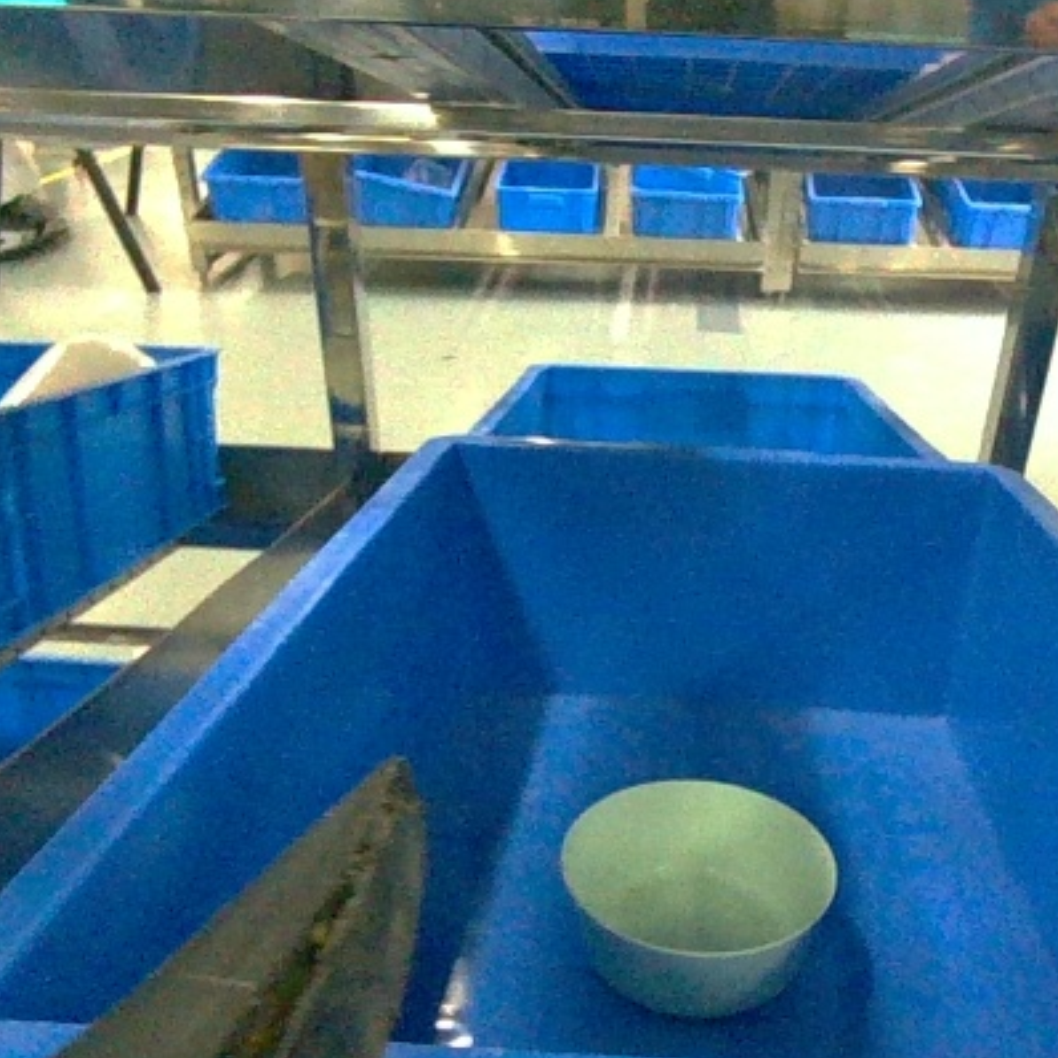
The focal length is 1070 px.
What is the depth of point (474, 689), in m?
0.67
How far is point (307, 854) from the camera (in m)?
0.08
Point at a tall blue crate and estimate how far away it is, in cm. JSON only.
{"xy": [591, 405], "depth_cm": 104.1}
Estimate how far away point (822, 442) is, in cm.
105.6
